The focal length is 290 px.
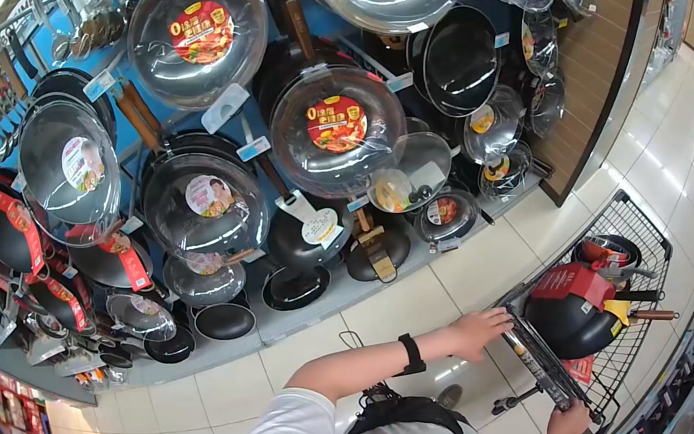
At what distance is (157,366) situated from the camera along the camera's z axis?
1.379m

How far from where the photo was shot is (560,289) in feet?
2.343

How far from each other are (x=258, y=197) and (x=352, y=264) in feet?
2.364

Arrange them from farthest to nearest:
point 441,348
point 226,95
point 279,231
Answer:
1. point 279,231
2. point 226,95
3. point 441,348

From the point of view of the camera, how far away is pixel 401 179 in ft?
3.635

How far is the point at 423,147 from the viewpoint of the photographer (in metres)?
0.917

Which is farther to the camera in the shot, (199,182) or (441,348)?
(199,182)

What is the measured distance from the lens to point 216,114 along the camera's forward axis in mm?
568

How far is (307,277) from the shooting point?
1.358 m

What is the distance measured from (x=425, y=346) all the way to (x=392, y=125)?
522 mm

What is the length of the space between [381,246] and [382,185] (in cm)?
42.3

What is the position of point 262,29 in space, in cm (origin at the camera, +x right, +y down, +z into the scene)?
(-18.5, -38.4, 48.5)

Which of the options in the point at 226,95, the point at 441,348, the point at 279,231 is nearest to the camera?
the point at 441,348

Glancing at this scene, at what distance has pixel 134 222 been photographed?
66.6 cm

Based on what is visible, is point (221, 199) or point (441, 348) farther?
point (221, 199)

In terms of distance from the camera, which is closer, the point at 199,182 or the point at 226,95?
the point at 226,95

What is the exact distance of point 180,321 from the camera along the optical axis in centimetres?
132.3

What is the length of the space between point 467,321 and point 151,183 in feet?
2.561

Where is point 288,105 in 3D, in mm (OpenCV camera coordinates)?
(-156, -285, 693)

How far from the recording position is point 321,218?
1061 mm

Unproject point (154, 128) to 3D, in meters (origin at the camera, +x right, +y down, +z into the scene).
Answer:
(-0.511, -0.214, 0.600)

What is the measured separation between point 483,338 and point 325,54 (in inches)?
35.77

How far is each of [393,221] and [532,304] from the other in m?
0.789
